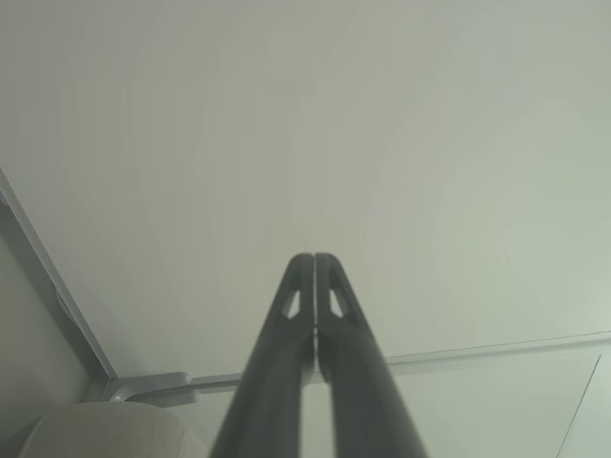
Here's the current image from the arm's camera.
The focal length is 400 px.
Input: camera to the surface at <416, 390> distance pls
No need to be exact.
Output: ~99 centimetres
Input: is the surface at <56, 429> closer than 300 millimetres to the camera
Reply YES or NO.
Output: NO
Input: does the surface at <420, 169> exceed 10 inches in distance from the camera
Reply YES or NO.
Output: YES
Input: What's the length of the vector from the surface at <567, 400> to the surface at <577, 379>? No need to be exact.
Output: ~9 centimetres
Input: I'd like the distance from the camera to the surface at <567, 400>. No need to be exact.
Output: ~104 centimetres
